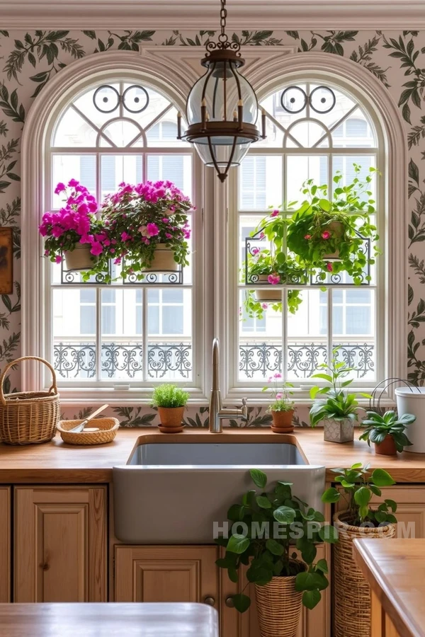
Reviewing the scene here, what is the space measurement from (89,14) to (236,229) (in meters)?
1.23

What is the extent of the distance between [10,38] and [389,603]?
298 cm

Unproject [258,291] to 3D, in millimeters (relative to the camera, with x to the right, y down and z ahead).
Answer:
(222, -129, 3168)

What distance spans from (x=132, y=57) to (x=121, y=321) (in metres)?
1.27

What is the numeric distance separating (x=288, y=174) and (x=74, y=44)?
1.21m

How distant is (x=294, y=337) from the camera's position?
325 centimetres

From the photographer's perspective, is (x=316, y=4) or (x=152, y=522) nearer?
(x=152, y=522)

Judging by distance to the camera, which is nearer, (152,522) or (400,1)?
(152,522)

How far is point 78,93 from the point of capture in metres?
3.20

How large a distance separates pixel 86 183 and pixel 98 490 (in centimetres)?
157

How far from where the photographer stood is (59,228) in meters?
2.98

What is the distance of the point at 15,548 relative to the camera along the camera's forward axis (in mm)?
2396

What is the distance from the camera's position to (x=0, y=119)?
10.2ft

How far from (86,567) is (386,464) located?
46.5 inches

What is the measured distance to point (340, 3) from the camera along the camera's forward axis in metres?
3.05

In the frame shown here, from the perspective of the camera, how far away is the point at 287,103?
3227 mm

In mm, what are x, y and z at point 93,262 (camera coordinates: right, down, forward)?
(-558, -262, 3066)

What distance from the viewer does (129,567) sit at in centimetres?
237

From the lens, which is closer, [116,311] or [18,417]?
[18,417]

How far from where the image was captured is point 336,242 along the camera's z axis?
3039 millimetres

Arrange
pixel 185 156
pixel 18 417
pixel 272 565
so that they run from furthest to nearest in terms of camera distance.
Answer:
pixel 185 156 → pixel 18 417 → pixel 272 565

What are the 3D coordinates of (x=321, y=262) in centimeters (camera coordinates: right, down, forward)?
(52, -27, 312)

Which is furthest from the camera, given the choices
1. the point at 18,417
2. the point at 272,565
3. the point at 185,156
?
the point at 185,156
